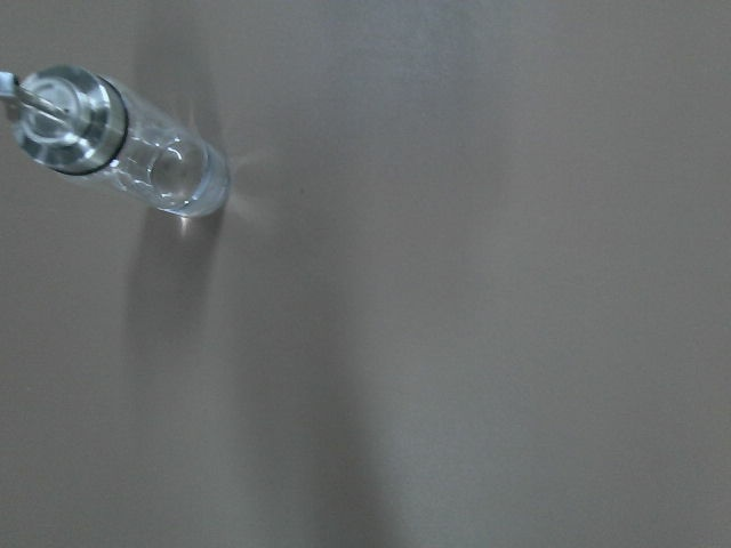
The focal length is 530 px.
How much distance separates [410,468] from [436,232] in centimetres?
18.3

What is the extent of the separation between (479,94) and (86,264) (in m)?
0.337

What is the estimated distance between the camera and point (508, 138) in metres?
0.406

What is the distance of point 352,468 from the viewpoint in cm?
40.8

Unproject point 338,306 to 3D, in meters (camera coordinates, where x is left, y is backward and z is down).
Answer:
(0.022, -0.411, 0.027)

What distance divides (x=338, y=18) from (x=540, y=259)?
0.244 meters

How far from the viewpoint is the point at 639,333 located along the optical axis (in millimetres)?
400

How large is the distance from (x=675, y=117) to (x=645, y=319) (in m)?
0.155

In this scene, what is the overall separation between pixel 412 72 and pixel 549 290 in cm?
19.9

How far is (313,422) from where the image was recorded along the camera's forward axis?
1.346 feet

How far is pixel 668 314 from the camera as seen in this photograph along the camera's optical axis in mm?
399

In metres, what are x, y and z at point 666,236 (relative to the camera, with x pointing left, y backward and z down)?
(-0.227, -0.399, -0.027)

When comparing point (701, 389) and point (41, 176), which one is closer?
point (701, 389)

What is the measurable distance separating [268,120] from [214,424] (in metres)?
0.242

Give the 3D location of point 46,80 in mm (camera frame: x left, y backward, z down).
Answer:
(152, -249, -91)

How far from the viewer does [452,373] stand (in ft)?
1.332

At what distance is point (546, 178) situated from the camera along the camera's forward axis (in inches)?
15.90

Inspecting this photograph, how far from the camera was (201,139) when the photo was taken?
1.341ft

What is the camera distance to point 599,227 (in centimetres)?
40.2
